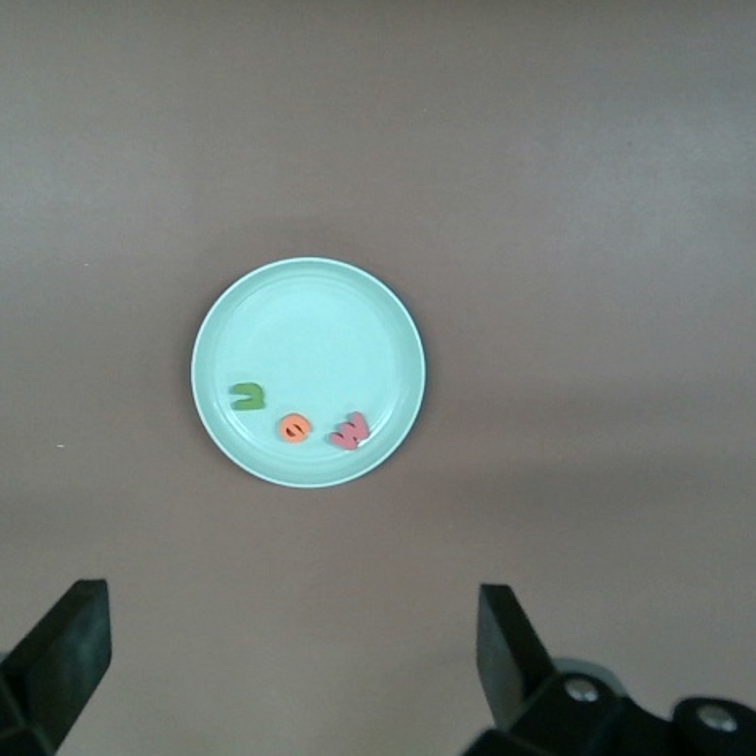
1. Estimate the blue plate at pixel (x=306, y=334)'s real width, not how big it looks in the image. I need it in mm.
About 199 millimetres.
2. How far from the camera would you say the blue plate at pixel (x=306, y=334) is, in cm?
55.0 centimetres from the camera.
